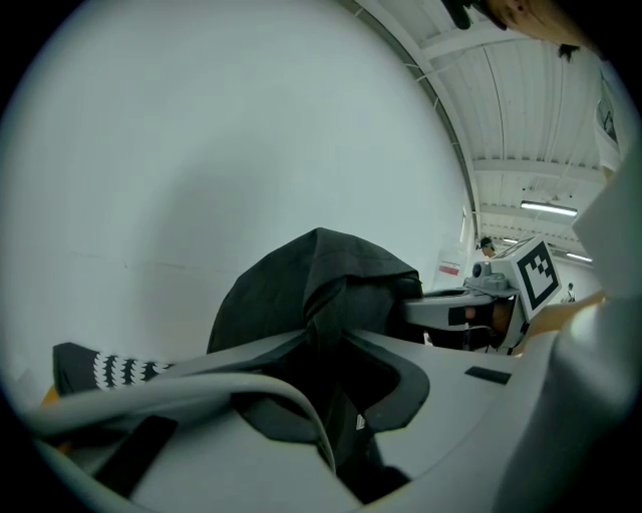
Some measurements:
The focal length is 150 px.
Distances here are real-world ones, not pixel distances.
As the crow flies, the point at (355, 202) to the point at (432, 273) is 114.2 centimetres.
The point at (309, 122) and the point at (442, 266) are 144.9 centimetres apart.
Going straight from the point at (242, 191) to the point at (229, 150) covers 11.0 centimetres.
The point at (229, 150) and the point at (361, 193) differ in depth, and the closer of them is the point at (229, 150).
